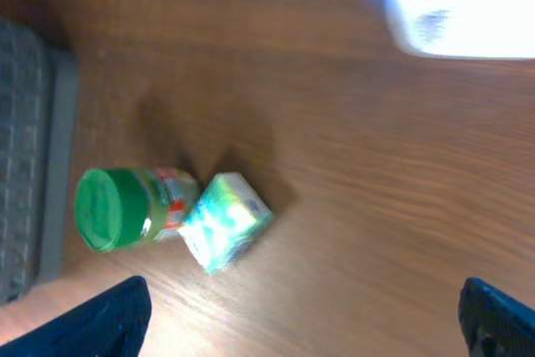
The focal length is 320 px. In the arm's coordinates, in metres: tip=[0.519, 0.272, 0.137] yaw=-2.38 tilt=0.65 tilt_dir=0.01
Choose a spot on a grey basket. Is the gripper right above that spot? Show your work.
Grey basket: at (30, 71)
Where the gripper would land: (404, 227)
Offset right in the image ≈ -0.396 m
Offset up in the image ≈ 0.151 m
Image right, in the arm's axes = (cos(yaw), sin(yaw)) = (cos(-2.38), sin(-2.38)) = (-0.724, -0.690)
Image up, in the arm's axes = (-sin(yaw), cos(yaw)) = (0.690, -0.724)
Move = offset right · image right + offset up · image up = -0.396 · (-0.724, -0.690) + 0.151 · (0.690, -0.724) = (0.391, 0.164) m
Goal = tip + move = (0.519, 0.272) + (0.391, 0.164) = (0.910, 0.436) m
Length of the move = √(0.391² + 0.164²) = 0.424 m
Lined up (within 0.02 m)? 0.424 ≥ 0.02, so no
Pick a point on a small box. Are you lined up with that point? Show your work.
Small box: at (229, 216)
Where the gripper would land: (404, 227)
Offset right in the image ≈ -0.129 m
Offset up in the image ≈ 0.003 m
Image right, in the arm's axes = (cos(yaw), sin(yaw)) = (cos(-2.38), sin(-2.38)) = (-0.724, -0.690)
Image up, in the arm's axes = (-sin(yaw), cos(yaw)) = (0.690, -0.724)
Move = offset right · image right + offset up · image up = -0.129 · (-0.724, -0.690) + 0.003 · (0.690, -0.724) = (0.095, 0.087) m
Goal = tip + move = (0.519, 0.272) + (0.095, 0.087) = (0.614, 0.359) m
Length of the move = √(0.095² + 0.087²) = 0.129 m
Lined up (within 0.02 m)? 0.129 ≥ 0.02, so no
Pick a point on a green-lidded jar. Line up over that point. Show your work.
Green-lidded jar: at (134, 201)
Where the gripper would land: (404, 227)
Offset right in the image ≈ -0.185 m
Offset up in the image ≈ 0.015 m
Image right, in the arm's axes = (cos(yaw), sin(yaw)) = (cos(-2.38), sin(-2.38)) = (-0.724, -0.690)
Image up, in the arm's axes = (-sin(yaw), cos(yaw)) = (0.690, -0.724)
Move = offset right · image right + offset up · image up = -0.185 · (-0.724, -0.690) + 0.015 · (0.690, -0.724) = (0.144, 0.117) m
Goal = tip + move = (0.519, 0.272) + (0.144, 0.117) = (0.663, 0.389) m
Length of the move = √(0.144² + 0.117²) = 0.186 m
Lined up already (within 0.02 m)? 0.186 ≥ 0.02, so no
